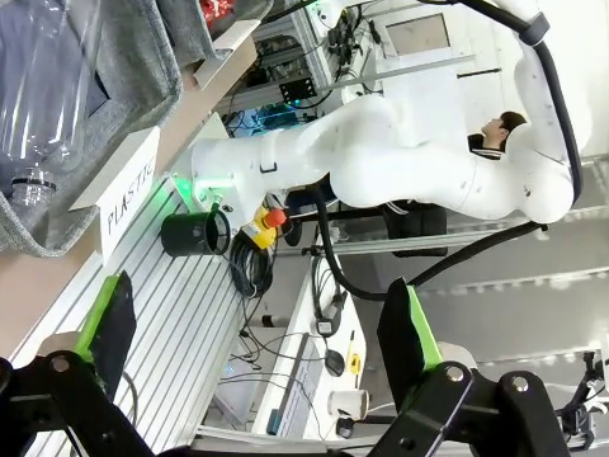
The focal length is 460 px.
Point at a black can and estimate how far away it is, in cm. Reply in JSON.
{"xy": [187, 234], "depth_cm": 80.8}
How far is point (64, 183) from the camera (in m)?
0.458
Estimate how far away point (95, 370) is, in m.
0.098
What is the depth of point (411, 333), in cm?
11.1
